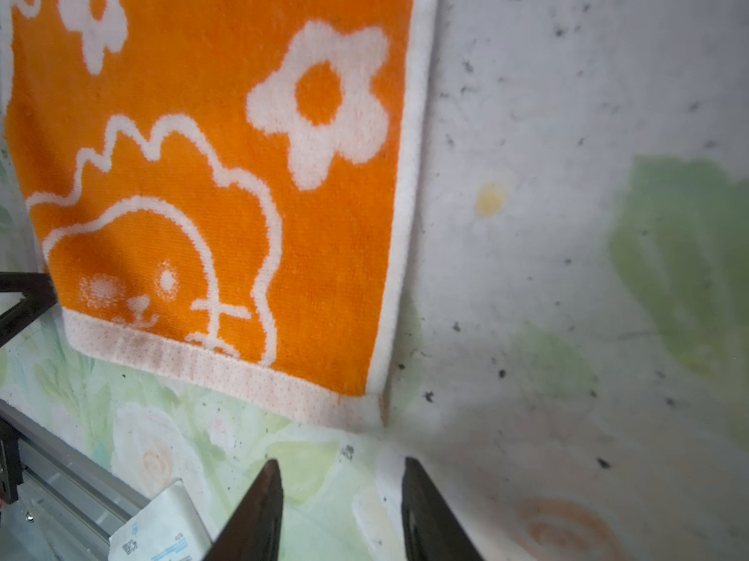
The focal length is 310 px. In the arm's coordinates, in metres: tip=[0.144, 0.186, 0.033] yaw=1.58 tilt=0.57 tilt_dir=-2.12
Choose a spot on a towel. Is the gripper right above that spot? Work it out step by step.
Towel: at (214, 131)
Going straight down, the gripper lands at: (369, 433)
Gap right in the picture ≈ -0.067 m
Gap up in the picture ≈ 0.105 m
Picture right, in the arm's axes = (cos(yaw), sin(yaw)) = (cos(1.58), sin(1.58)) = (-0.009, 1.000)
Picture up, in the arm's axes = (-sin(yaw), cos(yaw)) = (-1.000, -0.009)
Move = gap right * picture right + gap up * picture up = -0.067 * (-0.009, 1.000) + 0.105 * (-1.000, -0.009) = (-0.104, -0.068) m
Goal = tip + move = (0.144, 0.186) + (-0.104, -0.068) = (0.040, 0.118) m
Length of the move = sqrt((-0.104)^2 + (-0.068)^2) = 0.124 m
Lined up (within 0.02 m)? 0.124 >= 0.02, so no
